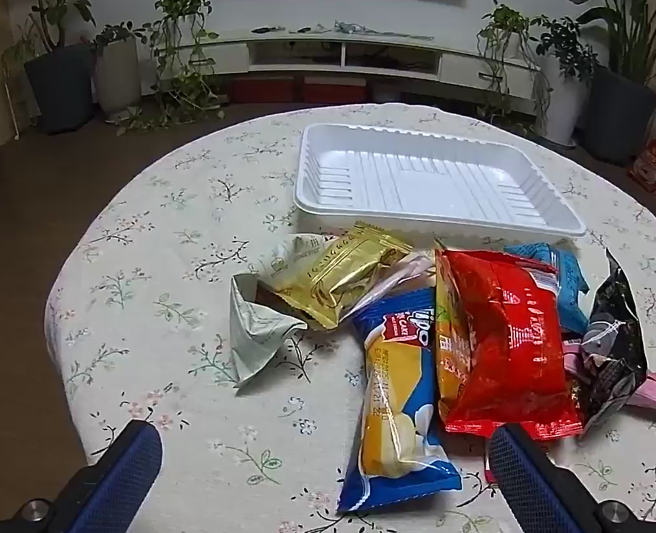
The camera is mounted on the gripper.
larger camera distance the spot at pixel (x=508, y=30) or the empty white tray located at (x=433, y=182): The spot at pixel (x=508, y=30).
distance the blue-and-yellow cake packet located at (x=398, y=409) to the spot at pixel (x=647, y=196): 2.41 m.
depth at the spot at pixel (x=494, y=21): 1.79 m.
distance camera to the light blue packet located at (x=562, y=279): 0.26 m.
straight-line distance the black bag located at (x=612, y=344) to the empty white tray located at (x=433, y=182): 0.29 m.
